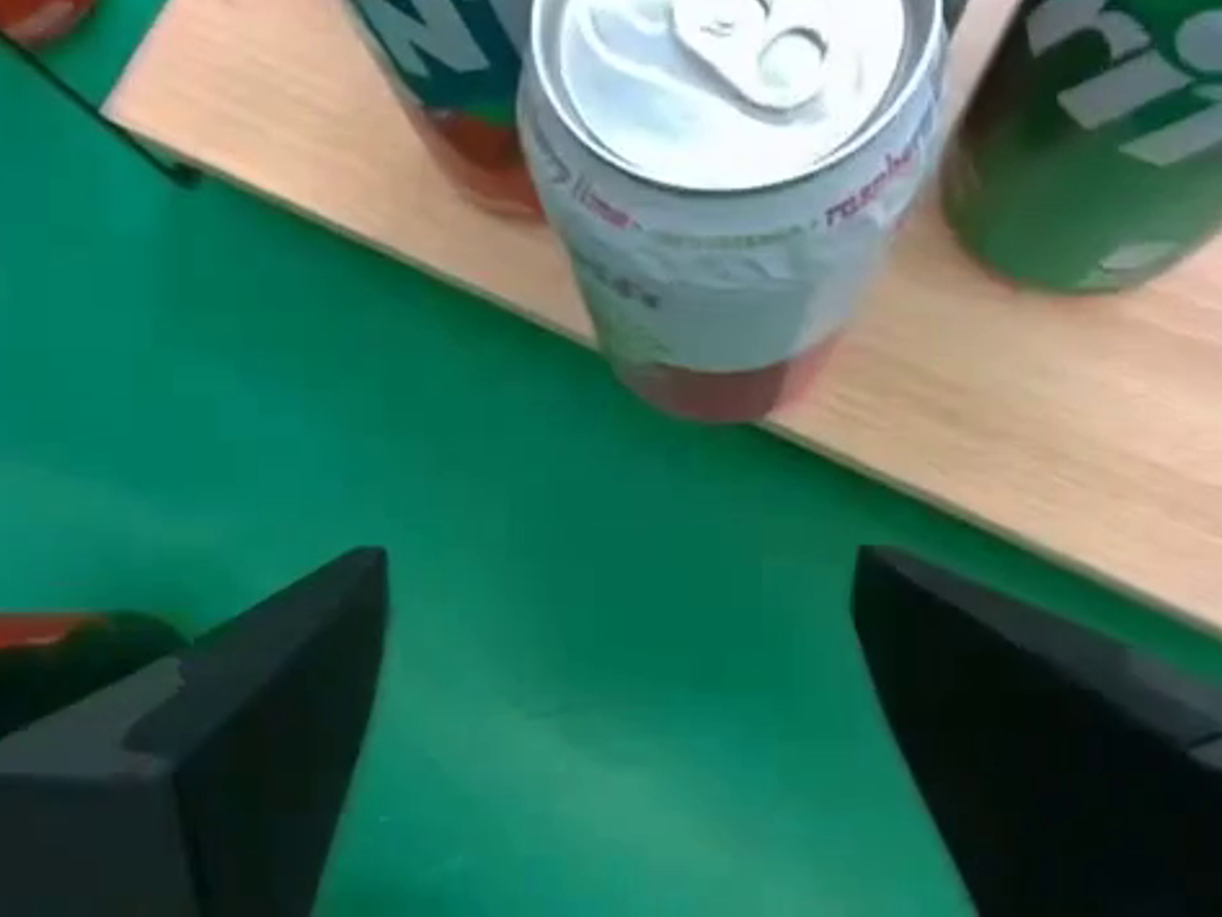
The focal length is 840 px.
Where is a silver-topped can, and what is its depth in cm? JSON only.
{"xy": [735, 179], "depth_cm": 11.1}
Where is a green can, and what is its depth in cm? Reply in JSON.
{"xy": [1150, 130], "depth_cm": 14.0}
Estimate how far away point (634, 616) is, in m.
0.264
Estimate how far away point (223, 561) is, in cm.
29.0
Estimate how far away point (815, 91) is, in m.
0.109
